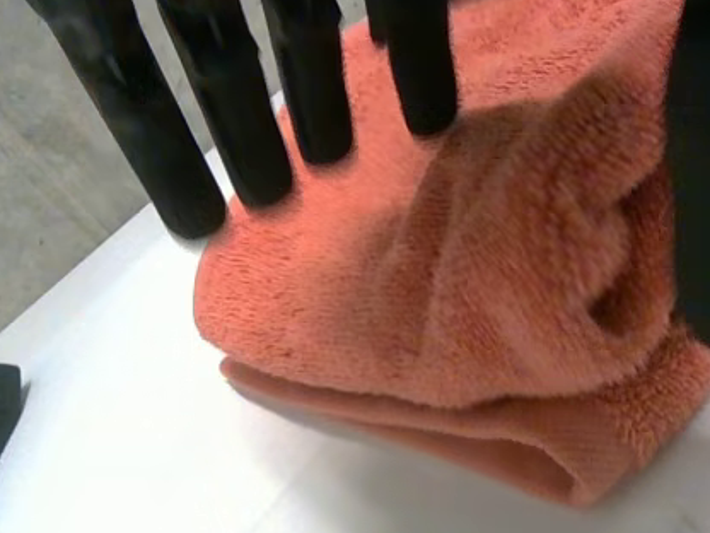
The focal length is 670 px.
- Please tell me the depth of the spot at pixel (186, 412) as seen from the camera. Give it in cm. No need to be exact.
= 30
- Please tell me the depth of the spot at pixel (103, 246) as seen from the camera. Give it in cm. No need to be exact.
= 68
- Please tell me the depth of the spot at pixel (7, 532) as seen from the camera. Give it in cm. No need to be exact.
= 31
- Please tell me the depth of the spot at pixel (531, 467) as seen from the camera. Give it in cm. No need to be exact.
= 16
- Please tell me the depth of the spot at pixel (405, 516) as seen from the camera. Give it in cm. No need to be exact.
= 18
- Please tell me the depth of the spot at pixel (9, 200) as seen from the camera. Give it in cm. No need to be exact.
= 66
